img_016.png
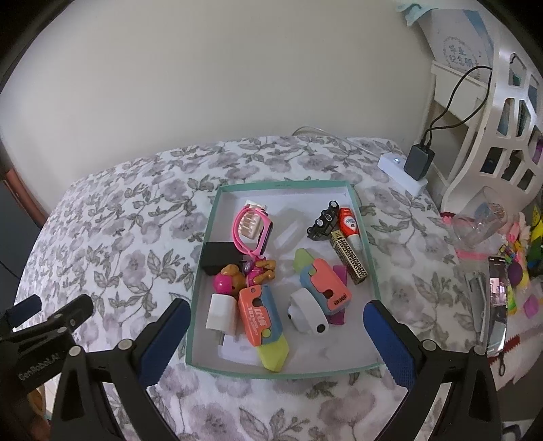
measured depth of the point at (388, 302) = 0.240 m
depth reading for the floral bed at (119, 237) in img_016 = 0.348 m
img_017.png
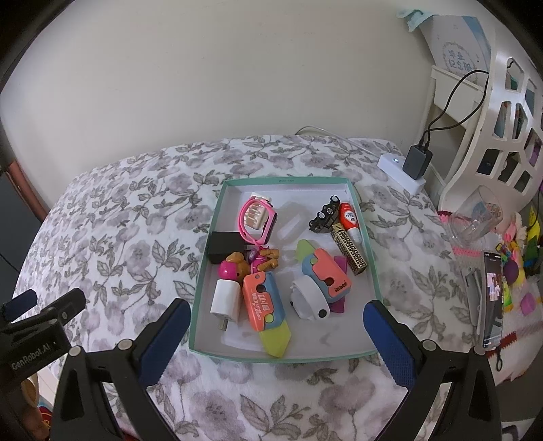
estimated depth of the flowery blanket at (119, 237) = 0.345 m
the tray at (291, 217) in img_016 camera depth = 0.333 m
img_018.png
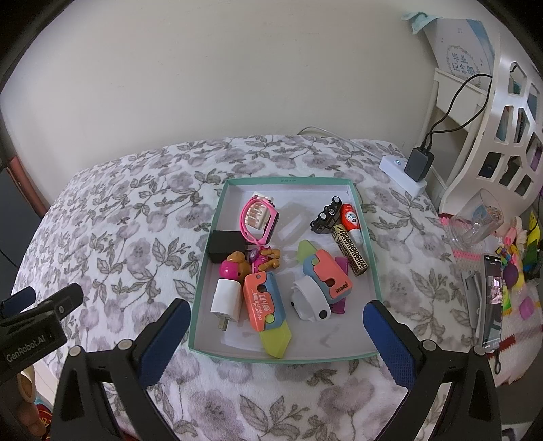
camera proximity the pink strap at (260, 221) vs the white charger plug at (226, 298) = the white charger plug
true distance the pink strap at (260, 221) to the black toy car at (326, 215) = 0.097 m
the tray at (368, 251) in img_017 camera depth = 0.268 m
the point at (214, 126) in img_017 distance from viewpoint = 0.524 m
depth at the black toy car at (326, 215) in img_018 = 0.299 m
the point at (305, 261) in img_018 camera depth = 0.271 m
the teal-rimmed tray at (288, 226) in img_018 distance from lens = 0.328 m
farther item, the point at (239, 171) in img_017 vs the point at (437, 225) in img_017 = the point at (239, 171) in img_017
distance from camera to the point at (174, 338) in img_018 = 0.084 m
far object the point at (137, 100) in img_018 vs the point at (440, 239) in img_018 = the point at (137, 100) in img_018
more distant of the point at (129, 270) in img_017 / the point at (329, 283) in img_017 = the point at (129, 270) in img_017
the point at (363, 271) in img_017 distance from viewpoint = 0.273 m
